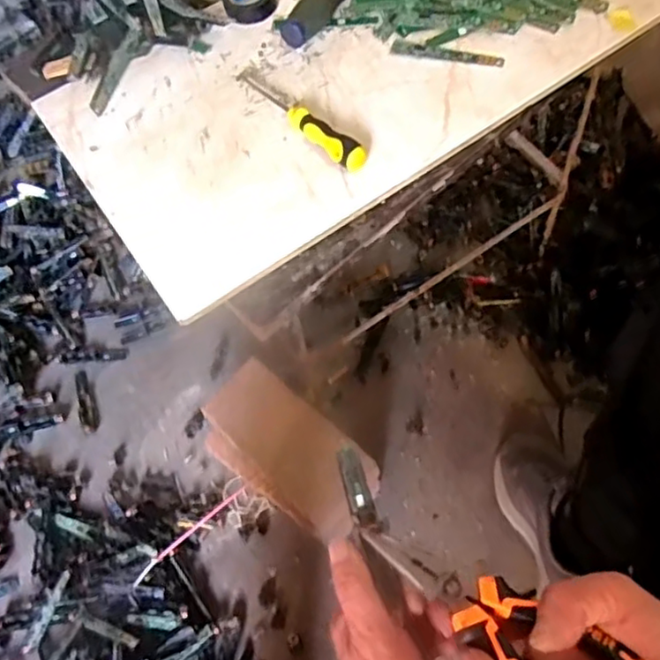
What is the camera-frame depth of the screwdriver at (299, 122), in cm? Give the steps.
Opposite edges: (237, 77), (366, 163)
Real size parallel to the image plane ≈ 13.0 cm
Size in pixels = √((366 − 237)² + (163 − 77)²) = 155 px
Focal length ≈ 660 px
Distance from the camera = focal length × real size ÷ size in pixels = 660 × 13.0 ÷ 155 = 55.4 cm
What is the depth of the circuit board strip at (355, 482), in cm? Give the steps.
Opposite edges: (345, 446), (369, 528)
Real size parallel to the image plane ≈ 5.0 cm
Size in pixels = √((369 − 345)² + (528 − 446)²) = 85 px
Distance from the camera = focal length × real size ÷ size in pixels = 660 × 5.0 ÷ 85 = 38.8 cm
